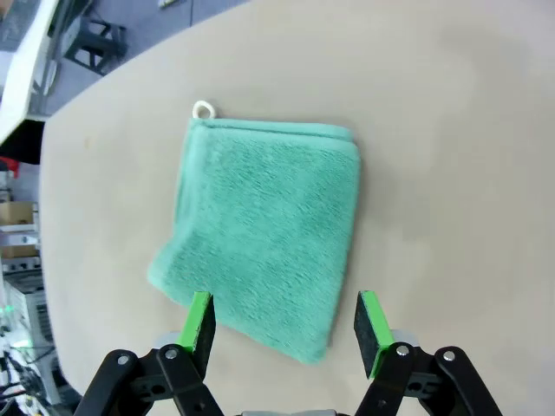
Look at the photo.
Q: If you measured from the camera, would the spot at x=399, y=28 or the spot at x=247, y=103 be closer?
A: The spot at x=399, y=28
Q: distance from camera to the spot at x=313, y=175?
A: 9.2 in
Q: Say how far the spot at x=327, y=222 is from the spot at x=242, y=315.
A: 4.3 in
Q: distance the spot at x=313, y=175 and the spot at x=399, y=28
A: 5.5 in
